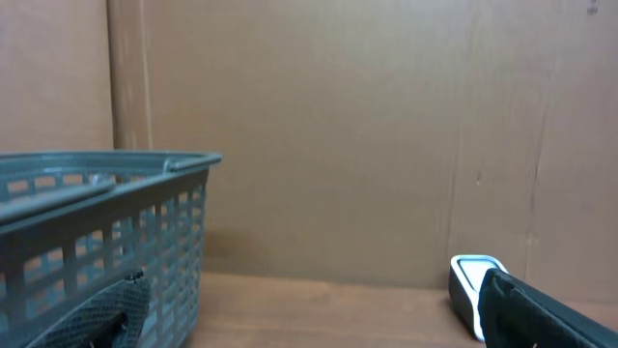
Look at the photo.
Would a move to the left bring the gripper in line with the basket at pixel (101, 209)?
yes
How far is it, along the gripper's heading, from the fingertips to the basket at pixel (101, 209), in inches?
approx. 5.1 inches
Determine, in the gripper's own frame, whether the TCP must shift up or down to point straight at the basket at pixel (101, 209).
down
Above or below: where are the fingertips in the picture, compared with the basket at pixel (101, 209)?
below
